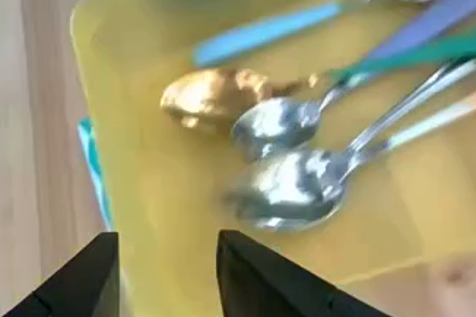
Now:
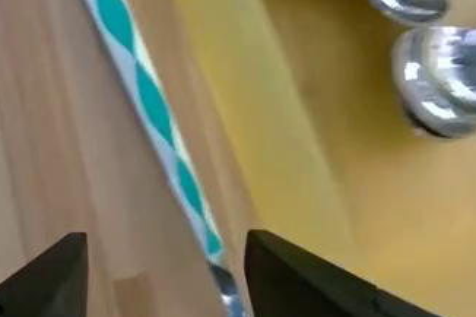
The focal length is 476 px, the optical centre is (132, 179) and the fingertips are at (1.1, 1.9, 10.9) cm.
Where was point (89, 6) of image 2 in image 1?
[85, 155]
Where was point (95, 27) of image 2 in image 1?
[87, 166]
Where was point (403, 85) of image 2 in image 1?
[257, 194]
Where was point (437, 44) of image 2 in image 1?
[297, 161]
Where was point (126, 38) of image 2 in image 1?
[99, 173]
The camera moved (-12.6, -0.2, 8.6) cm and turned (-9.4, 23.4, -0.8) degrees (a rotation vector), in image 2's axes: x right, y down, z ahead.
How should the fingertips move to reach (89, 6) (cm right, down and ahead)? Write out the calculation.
Same point in image 1: (85, 155)
Lens distortion: small
Corrected for the turn = (85, 155) rotated by (9.4, -23.4, 0.8) degrees = (-136, 63)
Shift in x = -136 − 89 = -225 px
Pixels from centre = -136 − 132 = -268 px
Depth = (focal length × move right − pixels from centre × move ahead) / shift = (476 × (-12.6) − (-268) × 8.6) / (-225) = (-5997.6 − (-2304.8)) / (-225) = -3692.8 / (-225) = 16.4 cm
Right of the camera = (x − centre x) × depth / focal length = (89 − 132) × 16.4 / 476 = -1.5 cm
Down from the camera = (y − centre y) × depth / focal length = (6 − 179) × 16.4 / 476 = -6.0 cm
Offset = (right, down, depth) − fingertips = (-1.5, -6.0, 16.4) − (1.1, 1.9, 10.9) = (-2.6, -7.9, 5.5) cm
Would closing now pinch that exact spot? no
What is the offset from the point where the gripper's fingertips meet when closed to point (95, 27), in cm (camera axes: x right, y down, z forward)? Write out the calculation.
Same point in image 1: (87, 166)
Lens distortion: small
Corrected for the turn = (87, 166) rotated by (9.4, -23.4, 0.8) degrees = (-133, 76)
Shift in x = -133 − 95 = -228 px
Pixels from centre = -133 − 132 = -265 px
Depth = (focal length × move right − pixels from centre × move ahead) / shift = (476 × (-12.6) − (-265) × 8.6) / (-228) = (-5997.6 − (-2279)) / (-228) = -3718.6 / (-228) = 16.3 cm
Right of the camera = (x − centre x) × depth / focal length = (95 − 132) × 16.3 / 476 = -1.3 cm
Down from the camera = (y − centre y) × depth / focal length = (27 − 179) × 16.3 / 476 = -5.2 cm
Offset = (right, down, depth) − fingertips = (-1.3, -5.2, 16.3) − (1.1, 1.9, 10.9) = (-2.4, -7.1, 5.4) cm
Would closing now pinch that exact spot? no
